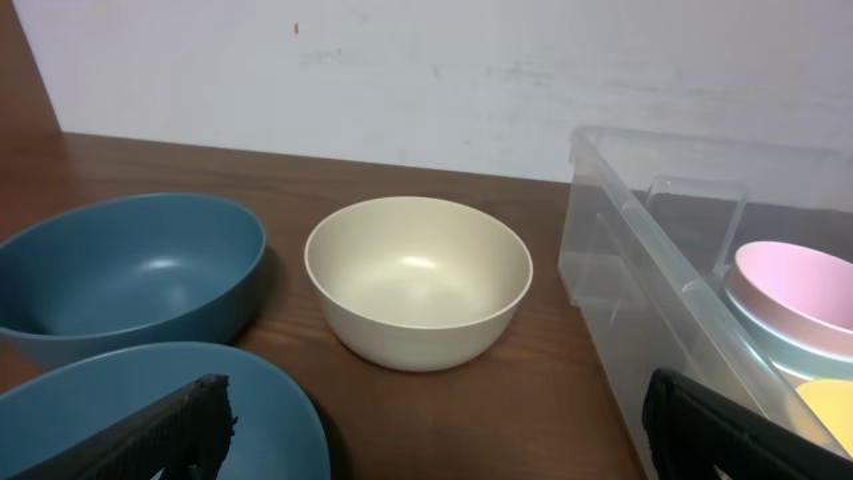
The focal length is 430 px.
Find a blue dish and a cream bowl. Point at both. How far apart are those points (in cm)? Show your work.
Blue dish: at (128, 274), depth ≈ 35.7 cm
Cream bowl: at (419, 266), depth ≈ 39.9 cm
Difference in the image plane ≈ 24.1 cm
Depth difference = 39.9 - 35.7 = 4.2 cm
Total distance = √(difference in the image plane² + depth difference²) = √(24.1² + 4.2²) = 24.5 cm
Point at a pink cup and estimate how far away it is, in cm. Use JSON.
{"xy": [789, 282], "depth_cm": 24.4}
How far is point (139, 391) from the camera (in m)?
0.226
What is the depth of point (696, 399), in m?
0.073
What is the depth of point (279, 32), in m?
0.541
